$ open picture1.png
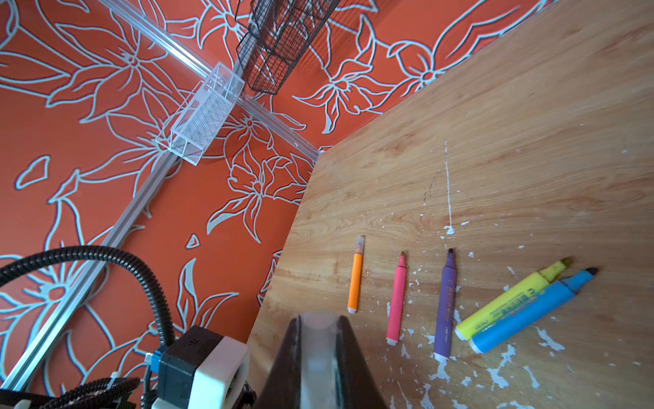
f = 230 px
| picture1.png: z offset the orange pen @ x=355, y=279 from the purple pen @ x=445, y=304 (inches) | 6 |
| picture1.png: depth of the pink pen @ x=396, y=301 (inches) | 13 |
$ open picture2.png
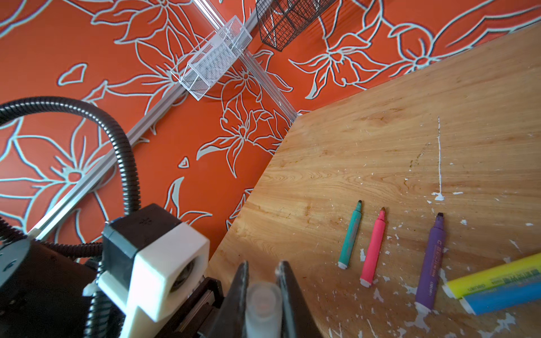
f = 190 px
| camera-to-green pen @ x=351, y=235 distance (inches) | 13 |
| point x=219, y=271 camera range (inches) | 22 |
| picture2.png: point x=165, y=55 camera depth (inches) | 26 |
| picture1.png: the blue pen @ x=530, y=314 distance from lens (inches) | 8 |
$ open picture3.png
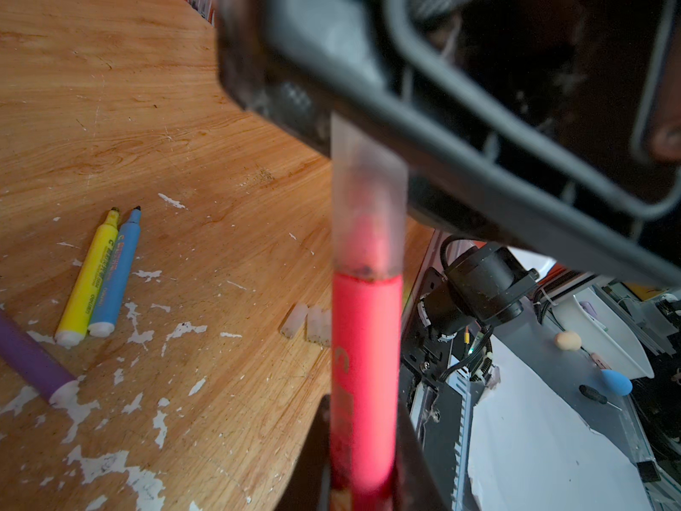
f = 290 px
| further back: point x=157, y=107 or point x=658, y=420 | point x=658, y=420 |
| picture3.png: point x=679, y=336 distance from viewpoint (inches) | 36 |
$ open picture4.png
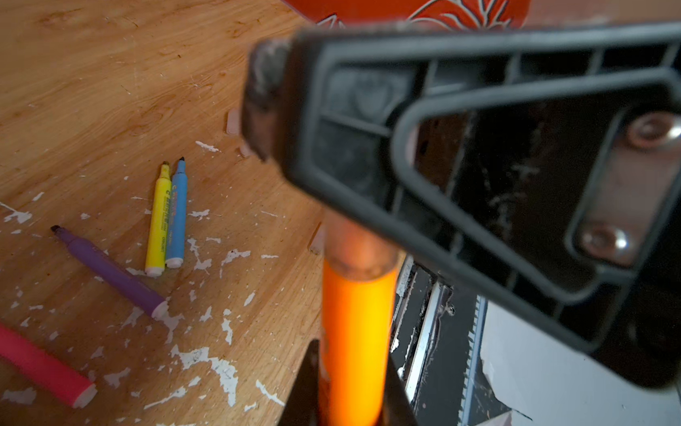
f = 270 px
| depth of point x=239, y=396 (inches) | 10 |
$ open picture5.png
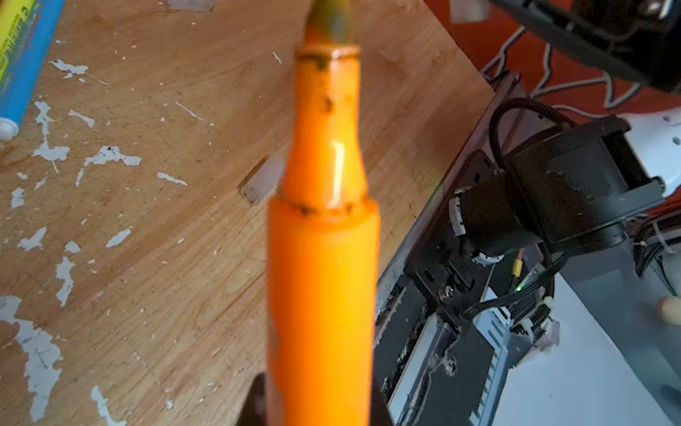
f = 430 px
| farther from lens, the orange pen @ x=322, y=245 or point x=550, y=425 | point x=550, y=425 |
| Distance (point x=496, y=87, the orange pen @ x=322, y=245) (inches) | 25 |
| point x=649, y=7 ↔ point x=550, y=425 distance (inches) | 14 |
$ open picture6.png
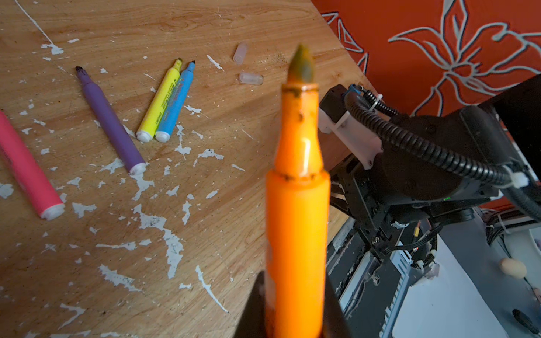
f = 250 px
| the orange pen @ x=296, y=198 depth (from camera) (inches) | 2 |
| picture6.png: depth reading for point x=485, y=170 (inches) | 5 |
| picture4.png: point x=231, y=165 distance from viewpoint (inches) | 14 |
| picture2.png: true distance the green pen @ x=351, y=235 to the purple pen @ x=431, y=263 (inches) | 4 |
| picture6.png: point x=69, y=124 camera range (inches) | 10 |
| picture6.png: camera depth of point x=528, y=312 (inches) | 21 |
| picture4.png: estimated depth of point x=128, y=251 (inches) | 10 |
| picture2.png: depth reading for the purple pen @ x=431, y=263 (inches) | 9 |
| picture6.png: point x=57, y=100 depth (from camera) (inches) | 10 |
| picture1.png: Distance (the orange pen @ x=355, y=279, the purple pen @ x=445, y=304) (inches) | 7 |
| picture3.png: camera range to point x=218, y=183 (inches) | 15 |
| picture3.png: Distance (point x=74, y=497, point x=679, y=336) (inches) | 59 |
